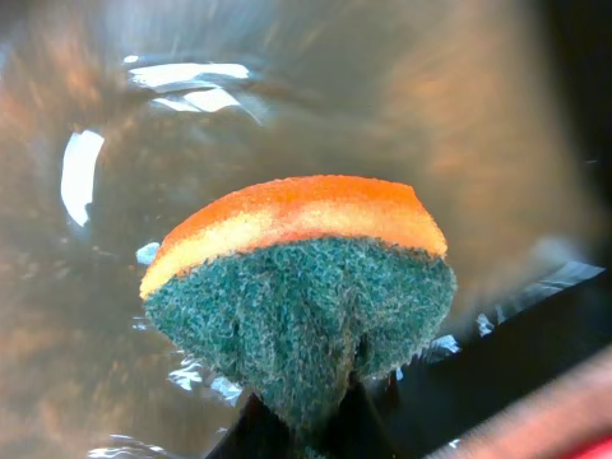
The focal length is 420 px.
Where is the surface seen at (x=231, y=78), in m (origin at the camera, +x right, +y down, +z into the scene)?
(-0.023, -0.047, 0.128)

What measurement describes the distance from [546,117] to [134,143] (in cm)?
14.2

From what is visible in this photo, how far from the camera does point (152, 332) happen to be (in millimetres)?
143

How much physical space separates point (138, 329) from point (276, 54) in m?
0.102

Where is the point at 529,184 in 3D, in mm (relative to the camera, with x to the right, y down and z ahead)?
(84, -17, 154)

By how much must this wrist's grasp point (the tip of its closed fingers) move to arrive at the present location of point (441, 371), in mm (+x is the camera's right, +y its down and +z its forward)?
(50, 19, 57)

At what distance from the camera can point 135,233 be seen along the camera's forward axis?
0.135 m

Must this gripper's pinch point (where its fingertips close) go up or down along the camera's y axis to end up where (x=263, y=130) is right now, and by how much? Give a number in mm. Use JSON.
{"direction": "up", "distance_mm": 66}

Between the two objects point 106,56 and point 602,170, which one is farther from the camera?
point 602,170

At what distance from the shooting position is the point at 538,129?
0.149 m

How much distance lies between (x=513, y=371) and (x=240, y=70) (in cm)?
13.3

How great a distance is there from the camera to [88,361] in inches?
5.58

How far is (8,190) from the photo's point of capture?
0.411 feet

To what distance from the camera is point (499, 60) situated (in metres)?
0.141

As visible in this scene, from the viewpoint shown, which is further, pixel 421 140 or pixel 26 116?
pixel 421 140

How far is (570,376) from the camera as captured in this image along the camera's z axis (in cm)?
12.8

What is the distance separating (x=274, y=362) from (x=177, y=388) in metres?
0.091

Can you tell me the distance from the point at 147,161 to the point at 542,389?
0.143 meters

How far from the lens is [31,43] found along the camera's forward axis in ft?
0.385

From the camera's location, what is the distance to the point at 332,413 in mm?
66

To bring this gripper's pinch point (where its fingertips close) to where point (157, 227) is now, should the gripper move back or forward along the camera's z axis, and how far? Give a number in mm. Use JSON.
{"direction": "forward", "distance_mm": 40}

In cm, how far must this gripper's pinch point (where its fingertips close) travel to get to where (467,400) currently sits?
7.1

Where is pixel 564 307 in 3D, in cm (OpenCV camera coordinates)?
(9.5, 2.9, 14.9)

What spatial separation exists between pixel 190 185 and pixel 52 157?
0.041 m
